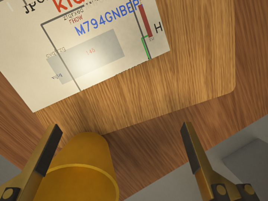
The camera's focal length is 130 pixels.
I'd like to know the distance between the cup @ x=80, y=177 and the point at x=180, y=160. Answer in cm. 16.6cm
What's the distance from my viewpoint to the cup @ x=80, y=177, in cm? 19.2cm
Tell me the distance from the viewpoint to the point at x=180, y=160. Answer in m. 0.242m
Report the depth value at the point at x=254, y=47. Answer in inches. 7.7in
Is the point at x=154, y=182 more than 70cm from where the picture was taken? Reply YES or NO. YES
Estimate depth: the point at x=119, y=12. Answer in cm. 13.2cm
